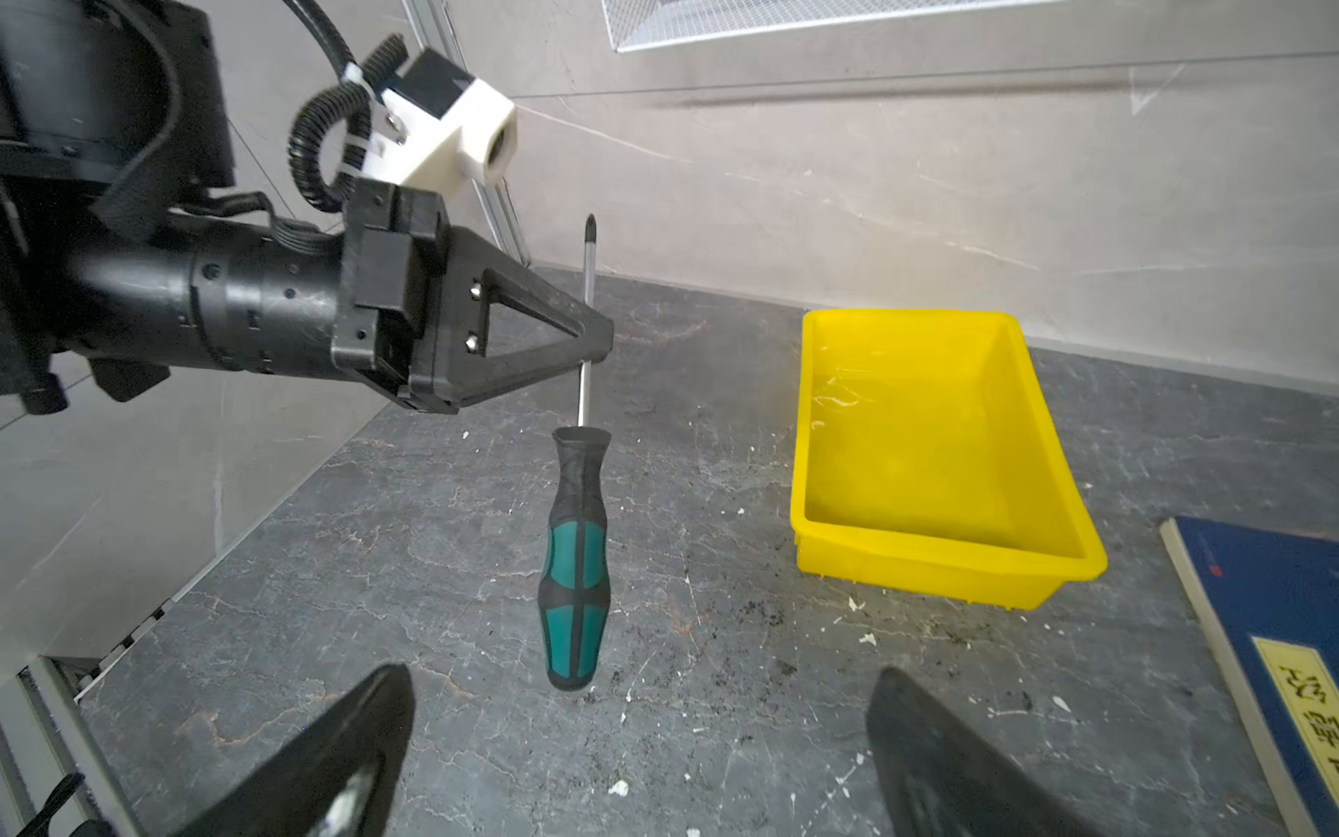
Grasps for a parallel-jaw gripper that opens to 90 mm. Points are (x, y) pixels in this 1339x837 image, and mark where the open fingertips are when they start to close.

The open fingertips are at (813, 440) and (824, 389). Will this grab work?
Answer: No

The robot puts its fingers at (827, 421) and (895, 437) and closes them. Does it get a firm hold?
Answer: No

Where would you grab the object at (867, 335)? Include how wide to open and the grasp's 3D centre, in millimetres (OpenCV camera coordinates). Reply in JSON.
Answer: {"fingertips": [[785, 405], [854, 422]], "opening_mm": 62, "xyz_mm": [160, -3, 425]}

